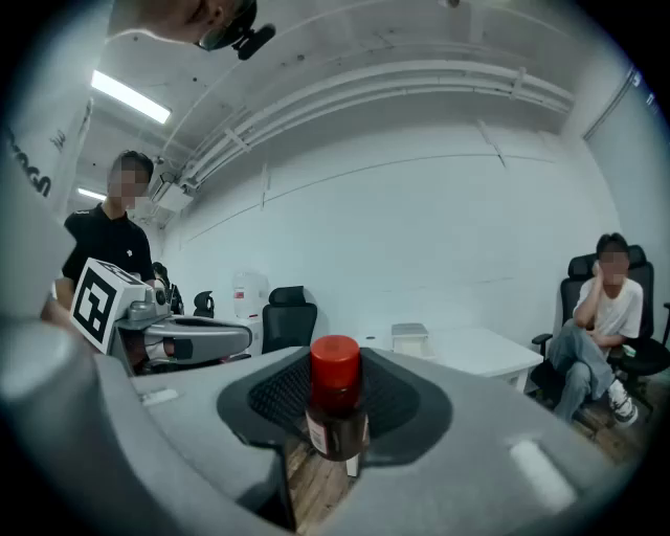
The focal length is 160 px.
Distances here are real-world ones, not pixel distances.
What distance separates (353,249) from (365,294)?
0.362 meters

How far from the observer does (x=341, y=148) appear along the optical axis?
53.81 inches

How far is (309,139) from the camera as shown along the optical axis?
1536mm

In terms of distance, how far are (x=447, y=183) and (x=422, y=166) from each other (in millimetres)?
250

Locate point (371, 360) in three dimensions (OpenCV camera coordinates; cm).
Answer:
(2.3, 5.9, 9.1)

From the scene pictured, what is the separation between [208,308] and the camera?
1.124 m

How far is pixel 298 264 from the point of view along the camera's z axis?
139.1cm

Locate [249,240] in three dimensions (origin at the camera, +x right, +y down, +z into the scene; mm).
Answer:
(-978, -322, 1670)

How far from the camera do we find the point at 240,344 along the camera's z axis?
5.50 inches

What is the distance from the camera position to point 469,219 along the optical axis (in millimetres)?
923

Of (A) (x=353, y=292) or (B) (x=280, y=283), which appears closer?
(A) (x=353, y=292)

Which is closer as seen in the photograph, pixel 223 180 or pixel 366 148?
pixel 366 148

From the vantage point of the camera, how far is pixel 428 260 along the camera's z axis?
1.019 metres

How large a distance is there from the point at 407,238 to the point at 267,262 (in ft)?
4.297

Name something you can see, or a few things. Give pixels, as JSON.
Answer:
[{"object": "small bottle", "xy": [337, 420]}]

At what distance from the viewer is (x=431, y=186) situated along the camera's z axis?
3.417ft

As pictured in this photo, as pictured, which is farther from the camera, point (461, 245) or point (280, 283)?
point (280, 283)

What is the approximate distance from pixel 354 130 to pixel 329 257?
1.384 meters
